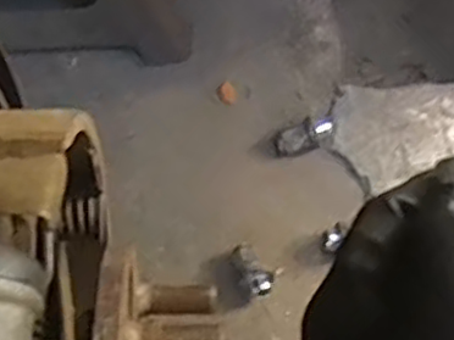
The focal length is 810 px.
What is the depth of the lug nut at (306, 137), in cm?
70.5
